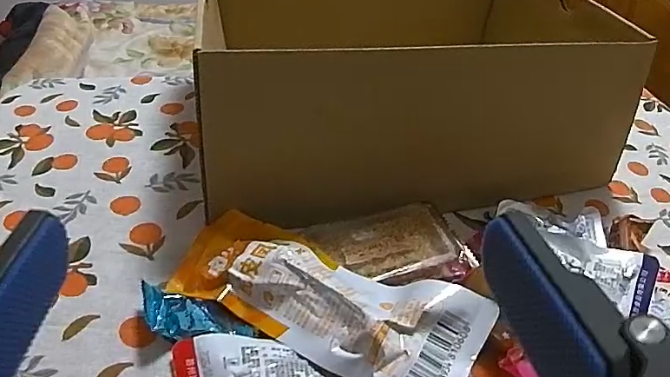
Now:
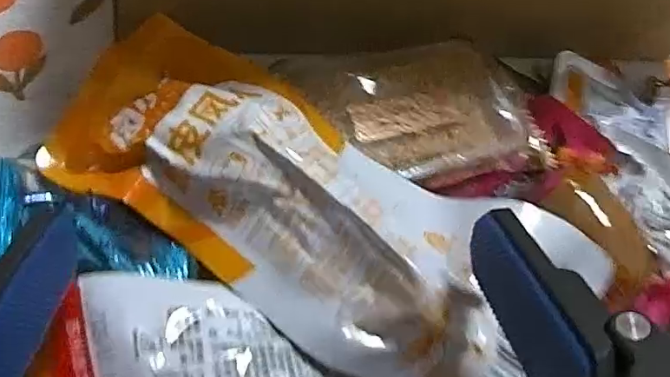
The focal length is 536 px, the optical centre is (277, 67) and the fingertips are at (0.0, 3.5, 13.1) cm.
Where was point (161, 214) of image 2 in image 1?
[238, 308]
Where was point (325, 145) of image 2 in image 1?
[325, 266]
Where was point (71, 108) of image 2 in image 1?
[184, 260]
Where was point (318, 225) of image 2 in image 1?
[319, 301]
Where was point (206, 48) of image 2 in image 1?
[261, 225]
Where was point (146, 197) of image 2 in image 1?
[229, 300]
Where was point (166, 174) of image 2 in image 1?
[240, 286]
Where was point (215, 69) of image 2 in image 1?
[266, 235]
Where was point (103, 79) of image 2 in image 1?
[201, 244]
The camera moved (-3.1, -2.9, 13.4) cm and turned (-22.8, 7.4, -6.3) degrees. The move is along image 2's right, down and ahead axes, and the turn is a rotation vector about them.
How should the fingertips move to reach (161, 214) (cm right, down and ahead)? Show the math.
Match in image 1: (238, 308)
Lens distortion: too large to triangulate
Depth by eye ≈ 14.4 cm
Right of the camera ≈ -3.3 cm
Down from the camera ≈ 4.1 cm
From the fingertips = (right, down, depth) − fingertips = (-3.3, 4.1, 14.4) − (0.0, 3.5, 13.1) = (-3.3, 0.6, 1.3) cm
Would the fingertips close on that exact spot? maybe
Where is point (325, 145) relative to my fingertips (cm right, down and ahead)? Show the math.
Match in image 1: (325, 266)
Lens distortion: too large to triangulate
Depth by eye ≈ 15.2 cm
Right of the camera = (x − centre x) × depth / focal length = (325 − 277) × 15.2 / 536 = 1.4 cm
Down from the camera = (y − centre y) × depth / focal length = (145 − 67) × 15.2 / 536 = 2.2 cm
From the fingertips = (right, down, depth) − fingertips = (1.4, 2.2, 15.2) − (0.0, 3.5, 13.1) = (1.4, -1.3, 2.1) cm
Would the fingertips close on that exact spot? no
